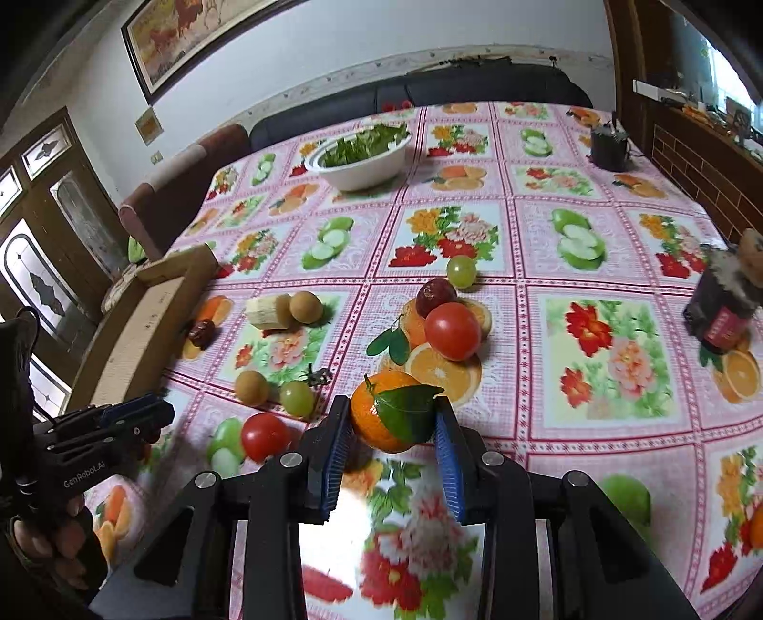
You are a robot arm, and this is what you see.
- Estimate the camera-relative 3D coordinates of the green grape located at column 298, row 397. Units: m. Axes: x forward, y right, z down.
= (0.169, -0.055, 0.042)
